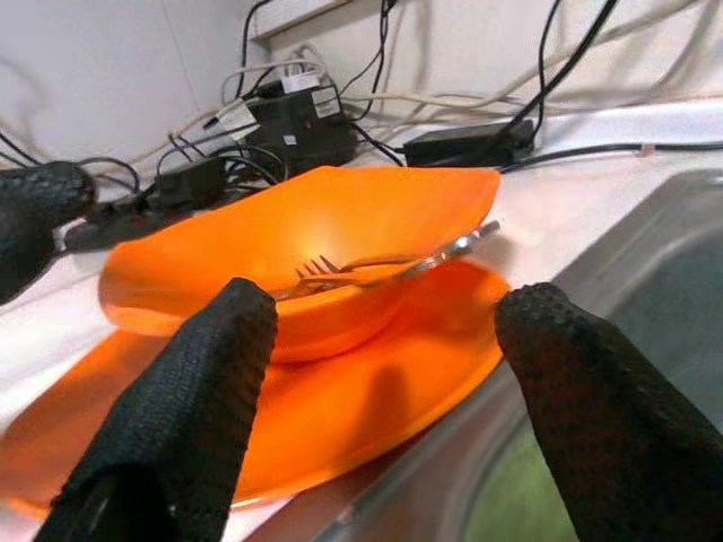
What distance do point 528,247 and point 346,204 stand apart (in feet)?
0.398

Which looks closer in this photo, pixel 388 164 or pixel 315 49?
pixel 388 164

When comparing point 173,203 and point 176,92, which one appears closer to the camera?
point 173,203

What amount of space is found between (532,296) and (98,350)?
0.820 ft

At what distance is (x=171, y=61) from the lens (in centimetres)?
69.5

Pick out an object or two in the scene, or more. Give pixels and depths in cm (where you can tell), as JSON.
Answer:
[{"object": "shiny metal fork", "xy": [384, 265]}, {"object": "matching orange plate", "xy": [340, 417], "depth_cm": 17.5}]

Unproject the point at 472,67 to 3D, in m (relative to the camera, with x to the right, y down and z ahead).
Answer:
(0.126, -0.226, 0.509)

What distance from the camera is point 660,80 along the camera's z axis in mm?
383

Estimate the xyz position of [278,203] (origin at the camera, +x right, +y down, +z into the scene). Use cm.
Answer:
(-5.7, -4.3, 31.2)

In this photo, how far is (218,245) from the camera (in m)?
0.287

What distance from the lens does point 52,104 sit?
24.06 inches

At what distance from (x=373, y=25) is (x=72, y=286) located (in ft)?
1.565

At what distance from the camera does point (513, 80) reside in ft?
1.563

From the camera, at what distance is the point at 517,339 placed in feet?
0.312

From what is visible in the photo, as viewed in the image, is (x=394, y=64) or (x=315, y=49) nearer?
(x=394, y=64)

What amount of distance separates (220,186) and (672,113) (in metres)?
0.439

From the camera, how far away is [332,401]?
186mm

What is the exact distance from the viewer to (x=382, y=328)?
21.3cm
